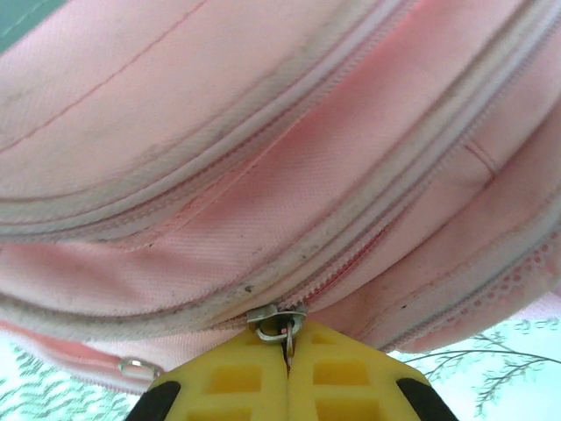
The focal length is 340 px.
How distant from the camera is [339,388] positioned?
6.0cm

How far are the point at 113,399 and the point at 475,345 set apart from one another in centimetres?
18.3

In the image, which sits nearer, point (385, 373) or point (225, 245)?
point (385, 373)

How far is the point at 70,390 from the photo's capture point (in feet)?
0.563

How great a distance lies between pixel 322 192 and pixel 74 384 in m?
0.172

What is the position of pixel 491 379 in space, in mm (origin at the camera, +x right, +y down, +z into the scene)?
(102, 83, 165)

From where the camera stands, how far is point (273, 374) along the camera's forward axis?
0.216 feet

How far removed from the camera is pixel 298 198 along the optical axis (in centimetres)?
8.6

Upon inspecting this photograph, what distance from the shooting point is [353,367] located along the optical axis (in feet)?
0.230

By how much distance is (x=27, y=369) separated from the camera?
0.571 feet

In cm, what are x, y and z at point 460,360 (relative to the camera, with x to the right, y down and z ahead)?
(8.8, 7.4, 16.7)

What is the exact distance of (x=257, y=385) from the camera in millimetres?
63

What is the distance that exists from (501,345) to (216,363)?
16.0cm

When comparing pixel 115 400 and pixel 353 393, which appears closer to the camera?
pixel 353 393

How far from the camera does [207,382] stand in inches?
2.50

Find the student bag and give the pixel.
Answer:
(263, 184)

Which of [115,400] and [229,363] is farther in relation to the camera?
[115,400]

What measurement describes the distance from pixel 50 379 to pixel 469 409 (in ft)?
0.687
